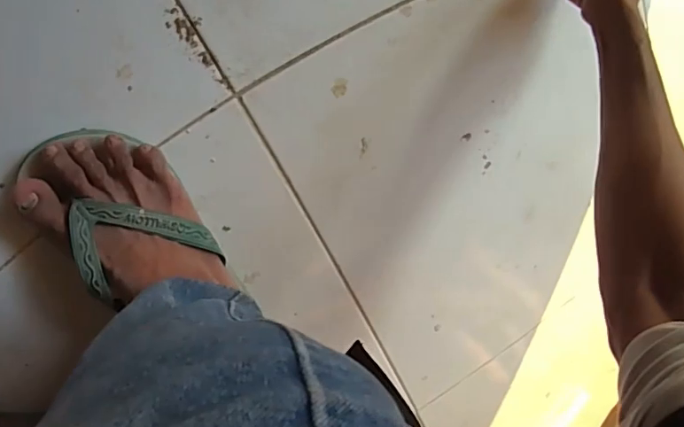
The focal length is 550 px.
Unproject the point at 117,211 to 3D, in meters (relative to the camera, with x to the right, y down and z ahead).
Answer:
(-0.163, -0.006, 0.377)

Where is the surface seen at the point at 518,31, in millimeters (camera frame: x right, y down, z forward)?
(180, -194, 523)

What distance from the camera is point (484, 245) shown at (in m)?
0.626

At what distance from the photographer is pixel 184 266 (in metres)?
0.412

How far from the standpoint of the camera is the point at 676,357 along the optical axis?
24.0 cm

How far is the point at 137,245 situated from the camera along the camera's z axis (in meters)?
0.389

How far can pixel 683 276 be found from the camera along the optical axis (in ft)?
0.943

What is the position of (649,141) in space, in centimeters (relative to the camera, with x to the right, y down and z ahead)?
(21.0, -5.9, 33.2)

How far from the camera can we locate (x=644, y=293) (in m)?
0.303

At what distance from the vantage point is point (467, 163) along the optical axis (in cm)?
56.2

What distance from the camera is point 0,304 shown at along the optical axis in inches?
15.86

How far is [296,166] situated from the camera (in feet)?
1.585
